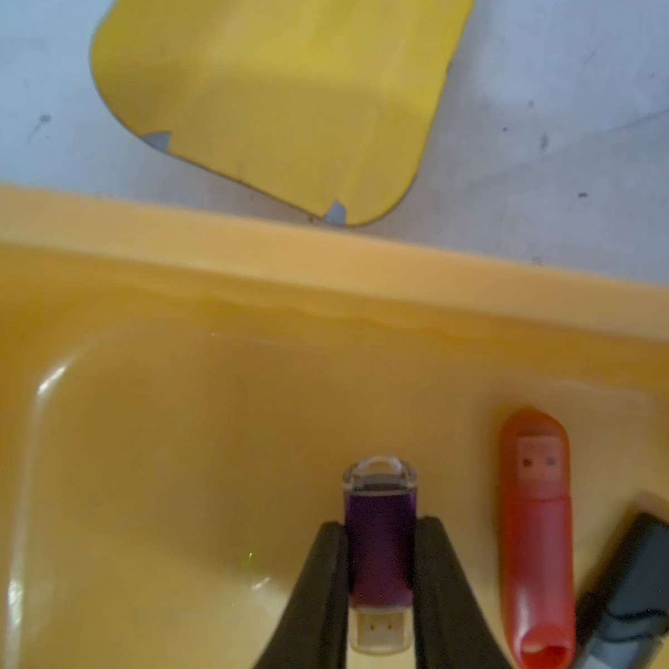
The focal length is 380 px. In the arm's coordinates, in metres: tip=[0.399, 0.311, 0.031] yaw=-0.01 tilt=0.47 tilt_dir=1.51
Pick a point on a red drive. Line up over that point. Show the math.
Red drive: pixel (534, 442)
Spot straight below the gripper: (379, 542)
Error right in the picture ~ 0.040 m
Error up in the picture ~ 0.023 m
Picture right, in the arm's axes = (cos(yaw), sin(yaw)) = (cos(-0.01), sin(-0.01)) = (1.000, -0.010)
Picture up, in the arm's axes = (-sin(yaw), cos(yaw)) = (0.010, 1.000)
Move = error right * picture right + error up * picture up = 0.040 * (1.000, -0.010) + 0.023 * (0.010, 1.000) = (0.040, 0.023) m
New position = tip + move = (0.399, 0.311) + (0.040, 0.023) = (0.439, 0.334) m
Length of the move = sqrt(0.040**2 + 0.023**2) = 0.046 m
Lined up before moving (within 0.02 m)? 0.046 >= 0.02, so no
